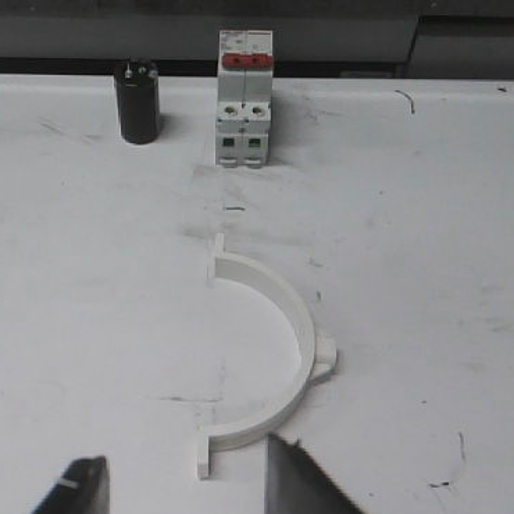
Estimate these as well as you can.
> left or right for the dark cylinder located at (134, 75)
Left.
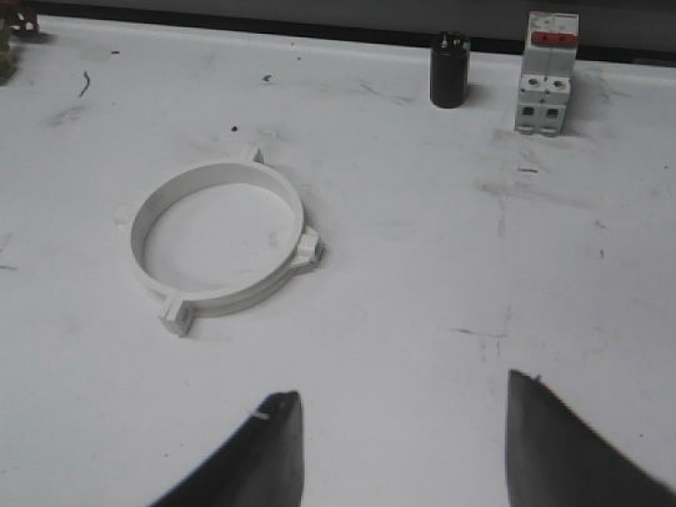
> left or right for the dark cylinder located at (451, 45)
Right.
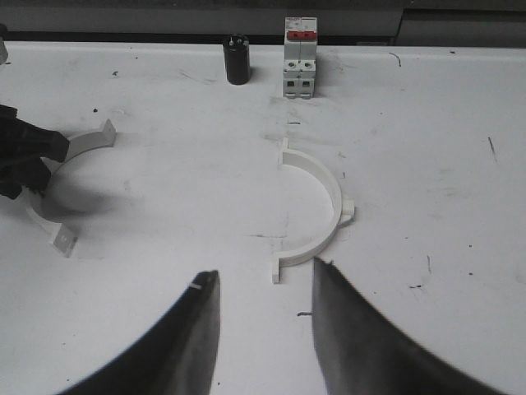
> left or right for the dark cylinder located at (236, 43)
Left.
